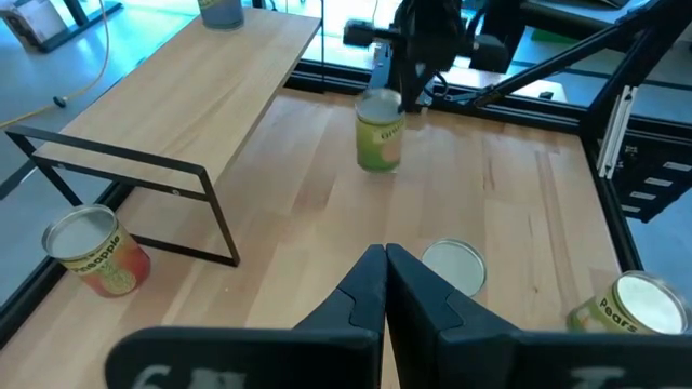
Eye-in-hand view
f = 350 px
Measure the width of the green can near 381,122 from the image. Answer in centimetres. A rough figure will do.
The width of the green can near 381,122 is 7 centimetres.
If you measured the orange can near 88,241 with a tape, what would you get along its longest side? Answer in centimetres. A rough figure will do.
End to end, the orange can near 88,241 spans about 11 centimetres.
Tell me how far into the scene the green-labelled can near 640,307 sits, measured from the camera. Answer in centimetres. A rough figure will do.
From the lens, the green-labelled can near 640,307 is about 34 centimetres away.
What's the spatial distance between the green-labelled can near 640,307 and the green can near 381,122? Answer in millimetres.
The distance of the green-labelled can near 640,307 from the green can near 381,122 is about 347 millimetres.
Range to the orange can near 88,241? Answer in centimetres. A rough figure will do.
The estimated depth of the orange can near 88,241 from the camera is 36 centimetres.
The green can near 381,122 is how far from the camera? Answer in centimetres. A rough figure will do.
From the viewpoint of this photo, the green can near 381,122 is 47 centimetres away.
